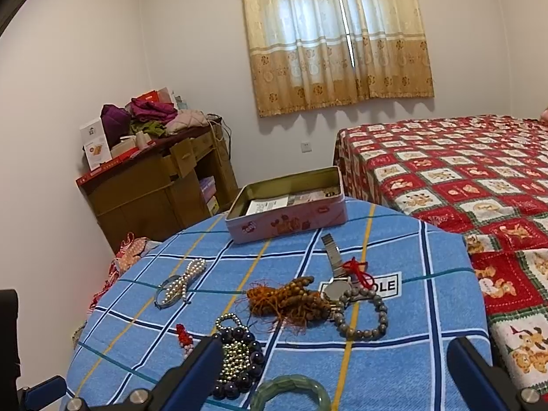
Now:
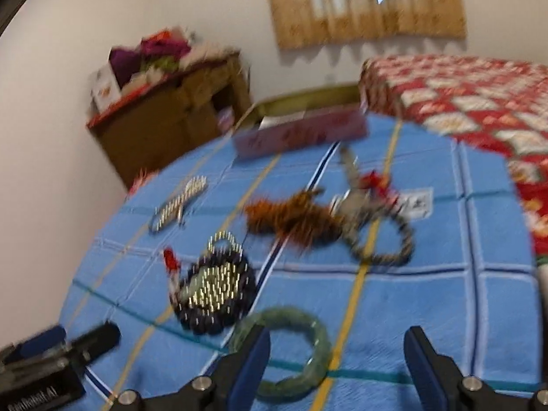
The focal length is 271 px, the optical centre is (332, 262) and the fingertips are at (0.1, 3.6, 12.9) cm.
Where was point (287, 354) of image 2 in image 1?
[296, 410]
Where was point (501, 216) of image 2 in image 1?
[458, 291]
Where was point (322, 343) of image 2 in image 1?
[324, 400]
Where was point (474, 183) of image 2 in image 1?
[436, 264]
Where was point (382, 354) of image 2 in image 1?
[369, 404]
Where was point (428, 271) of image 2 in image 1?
[400, 341]
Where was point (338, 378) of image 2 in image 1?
out of view
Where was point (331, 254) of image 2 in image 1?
[323, 332]
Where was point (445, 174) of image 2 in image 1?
[411, 258]
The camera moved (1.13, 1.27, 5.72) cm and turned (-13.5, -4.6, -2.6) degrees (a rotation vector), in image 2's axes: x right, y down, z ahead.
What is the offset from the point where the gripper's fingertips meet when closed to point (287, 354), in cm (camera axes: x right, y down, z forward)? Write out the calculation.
In image 1: (296, 410)
Lens distortion: too large to triangulate
Depth ≈ 16.0 cm
Right of the camera ≈ -2.8 cm
Down from the camera ≈ 5.8 cm
Offset = (right, down, depth) - fingertips = (-2.8, 5.8, 16.0) - (0.1, 3.6, 12.9) = (-2.9, 2.2, 3.1) cm
Between the fingers? no
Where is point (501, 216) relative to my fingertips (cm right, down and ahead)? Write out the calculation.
In image 1: (458, 291)
Lens distortion: too large to triangulate
Depth ≈ 18.2 cm
Right of the camera ≈ 13.4 cm
Down from the camera ≈ -3.6 cm
Offset = (right, down, depth) - fingertips = (13.4, -3.6, 18.2) - (0.1, 3.6, 12.9) = (13.3, -7.2, 5.3) cm
Between the fingers? no
